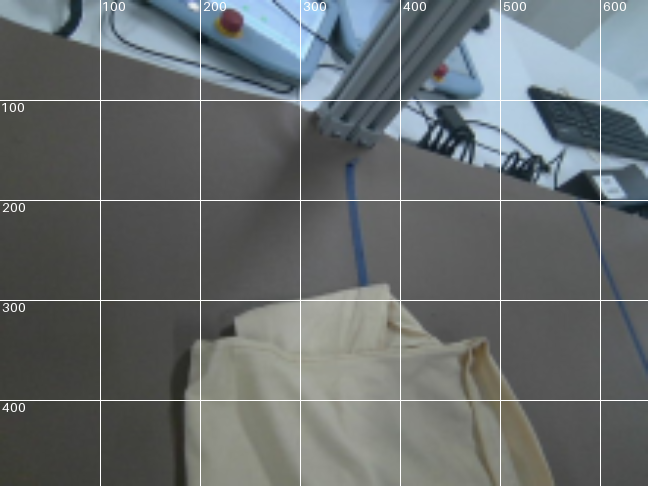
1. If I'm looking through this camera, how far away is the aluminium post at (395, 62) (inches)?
16.2 inches
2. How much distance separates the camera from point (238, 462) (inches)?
11.3 inches
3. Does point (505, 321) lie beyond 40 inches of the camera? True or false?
false
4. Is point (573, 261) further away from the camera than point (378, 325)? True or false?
true
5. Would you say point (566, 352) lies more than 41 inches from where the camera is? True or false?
false
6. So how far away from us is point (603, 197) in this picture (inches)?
32.3 inches
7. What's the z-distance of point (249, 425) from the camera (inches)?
11.8 inches
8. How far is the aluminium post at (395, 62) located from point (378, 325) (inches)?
9.0 inches
